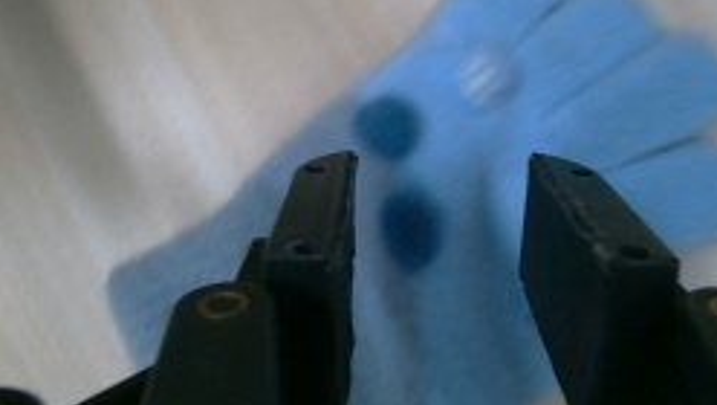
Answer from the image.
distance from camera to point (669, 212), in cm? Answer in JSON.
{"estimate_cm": 13.4}
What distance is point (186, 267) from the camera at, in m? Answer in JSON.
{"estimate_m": 0.121}
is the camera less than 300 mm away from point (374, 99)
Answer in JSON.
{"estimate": true}
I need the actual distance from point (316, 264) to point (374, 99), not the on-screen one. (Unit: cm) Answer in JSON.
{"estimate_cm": 7.1}
